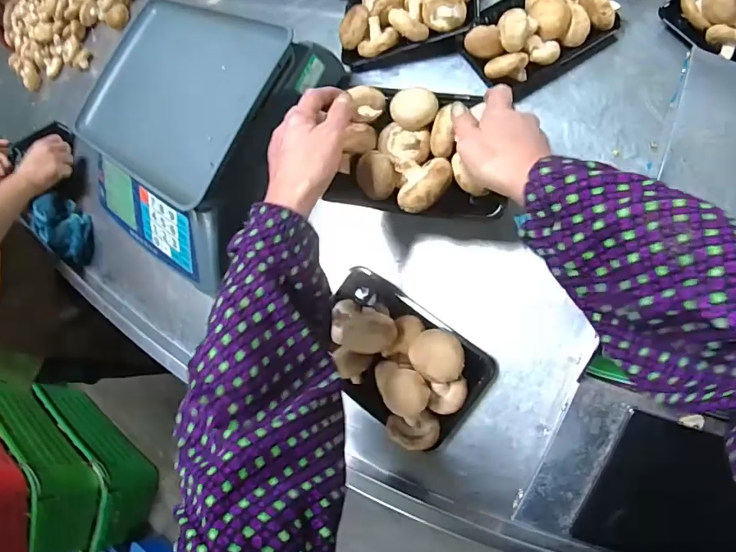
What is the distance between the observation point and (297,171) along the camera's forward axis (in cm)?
41.0

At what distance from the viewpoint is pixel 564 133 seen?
536 millimetres

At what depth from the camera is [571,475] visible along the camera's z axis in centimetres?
38.3

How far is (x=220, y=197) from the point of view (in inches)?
22.00

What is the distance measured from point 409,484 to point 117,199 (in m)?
0.551

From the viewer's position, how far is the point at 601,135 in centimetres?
51.4

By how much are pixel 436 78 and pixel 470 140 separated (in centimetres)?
26.6

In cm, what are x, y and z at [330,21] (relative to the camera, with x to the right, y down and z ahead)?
(-7.2, -39.6, 72.7)

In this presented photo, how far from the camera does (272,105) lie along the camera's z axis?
581mm

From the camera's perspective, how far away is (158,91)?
594 mm

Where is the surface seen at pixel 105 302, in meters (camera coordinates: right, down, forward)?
(-0.403, 0.058, 0.697)

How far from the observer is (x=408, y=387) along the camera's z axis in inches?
18.85

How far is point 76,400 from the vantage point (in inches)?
62.96

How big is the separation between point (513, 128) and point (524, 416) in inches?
11.96

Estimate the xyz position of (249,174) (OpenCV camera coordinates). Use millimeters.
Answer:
(-145, -116, 592)
